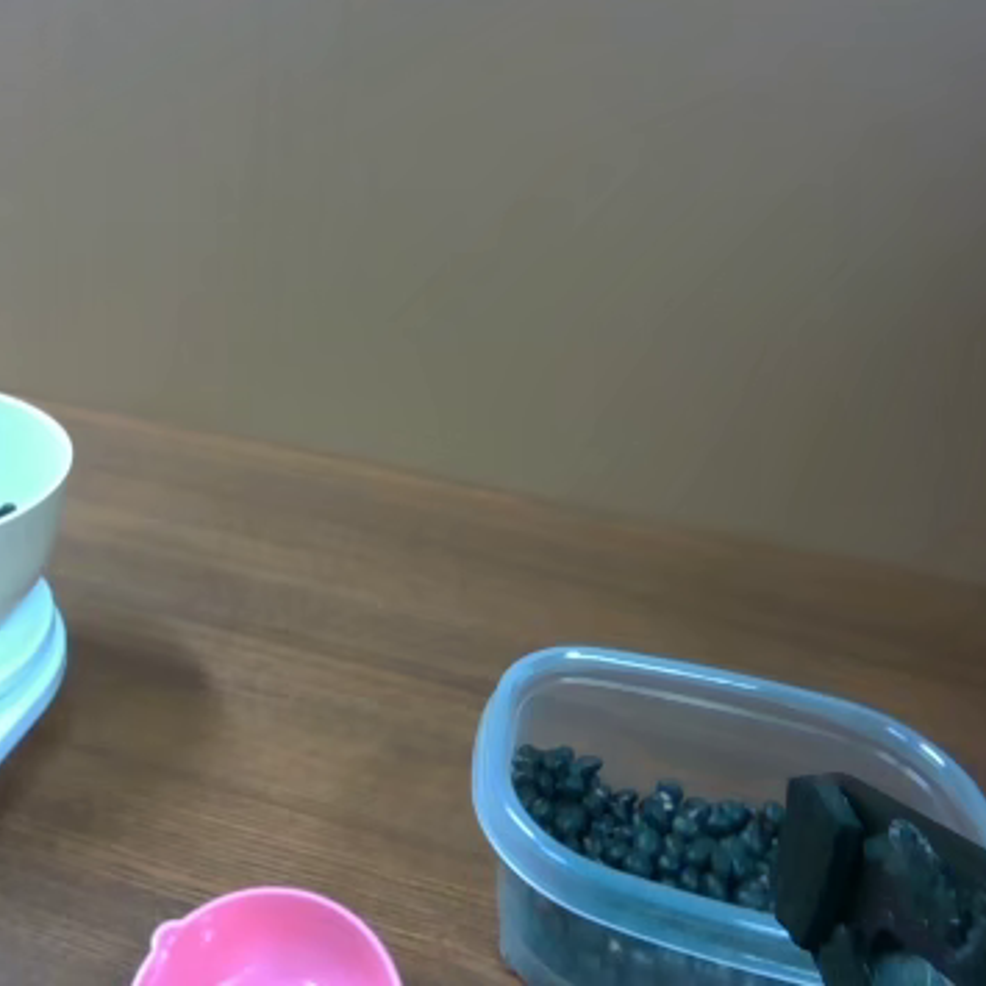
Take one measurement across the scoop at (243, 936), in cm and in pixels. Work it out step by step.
Actual span ~ 6.2 cm
Edge pixels: (154, 936), (376, 936)
Span in pixels = 376 - 154 = 222 px
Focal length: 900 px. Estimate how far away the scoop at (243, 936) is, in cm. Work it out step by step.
Depth = focal length * actual span / span in pixels = 900 * 6.2 / 222 = 25.1 cm
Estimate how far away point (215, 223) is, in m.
0.597
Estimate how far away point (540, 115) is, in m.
0.525
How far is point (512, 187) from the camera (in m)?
0.544
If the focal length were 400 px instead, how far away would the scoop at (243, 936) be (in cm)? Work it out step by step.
Depth = focal length * actual span / span in pixels = 400 * 6.2 / 222 = 11.2 cm
